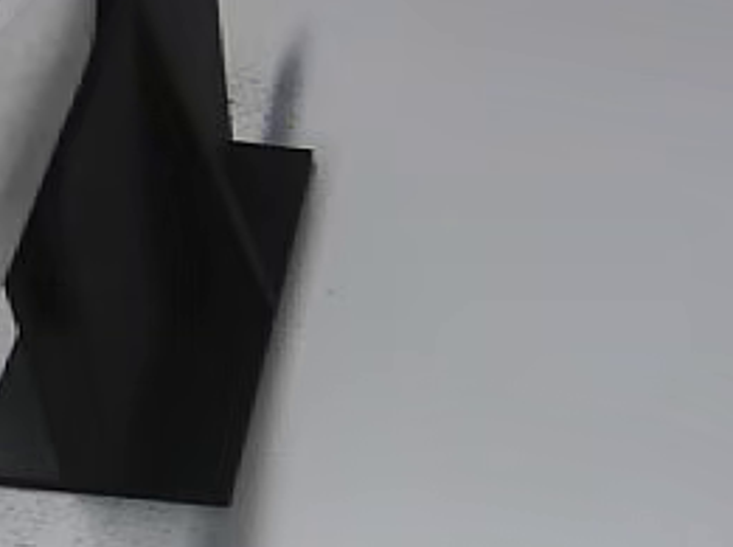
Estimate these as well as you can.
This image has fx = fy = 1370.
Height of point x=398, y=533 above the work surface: 0 mm.
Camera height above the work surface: 347 mm.
